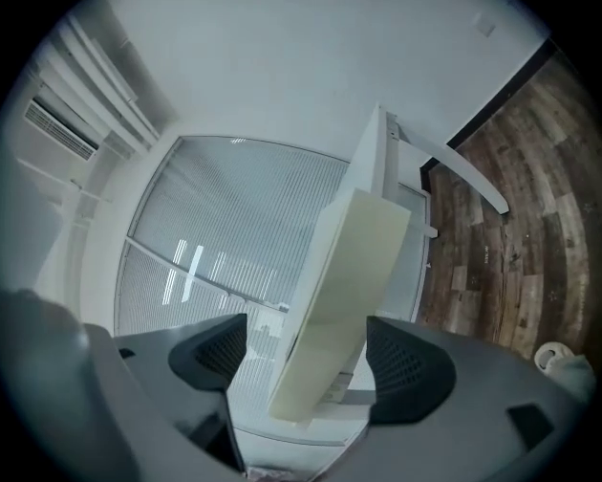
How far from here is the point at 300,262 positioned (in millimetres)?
833

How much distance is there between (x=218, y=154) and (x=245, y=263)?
0.915 metres

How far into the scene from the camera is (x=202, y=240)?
853 mm

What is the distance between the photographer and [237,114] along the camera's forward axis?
0.811 meters

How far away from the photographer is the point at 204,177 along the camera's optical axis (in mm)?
940

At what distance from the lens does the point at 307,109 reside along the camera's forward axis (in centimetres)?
70.8

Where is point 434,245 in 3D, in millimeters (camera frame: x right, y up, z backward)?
(977, -31, -843)

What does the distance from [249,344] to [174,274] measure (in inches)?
27.37

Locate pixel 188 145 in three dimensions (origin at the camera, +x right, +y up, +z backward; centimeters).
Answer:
(-105.8, 90.2, -101.5)

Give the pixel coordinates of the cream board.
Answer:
(347, 284)

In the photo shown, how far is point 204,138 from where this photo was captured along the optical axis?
1025mm

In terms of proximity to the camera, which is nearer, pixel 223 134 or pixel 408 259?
pixel 408 259

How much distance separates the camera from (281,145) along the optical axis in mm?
986

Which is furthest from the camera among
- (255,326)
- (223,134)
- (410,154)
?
(223,134)

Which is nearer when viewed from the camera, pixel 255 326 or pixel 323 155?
pixel 255 326

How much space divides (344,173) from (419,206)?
2.205 feet

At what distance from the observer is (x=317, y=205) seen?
0.897 m

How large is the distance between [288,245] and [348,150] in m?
0.770
